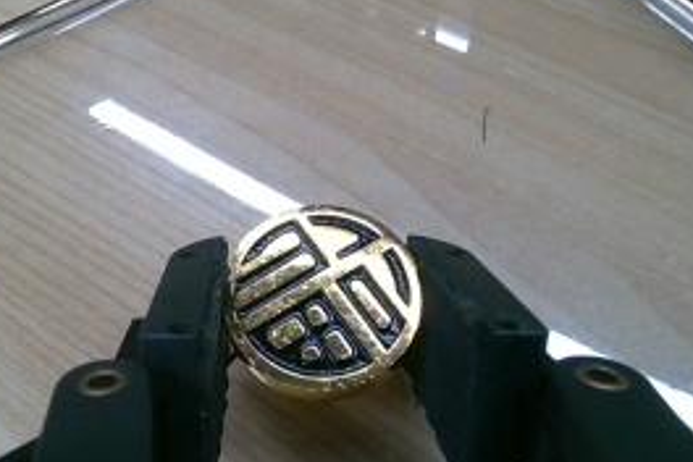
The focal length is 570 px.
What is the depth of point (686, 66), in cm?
14.4
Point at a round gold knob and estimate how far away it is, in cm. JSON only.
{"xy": [324, 295], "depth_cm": 8.8}
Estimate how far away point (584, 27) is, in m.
0.15
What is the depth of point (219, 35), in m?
0.16
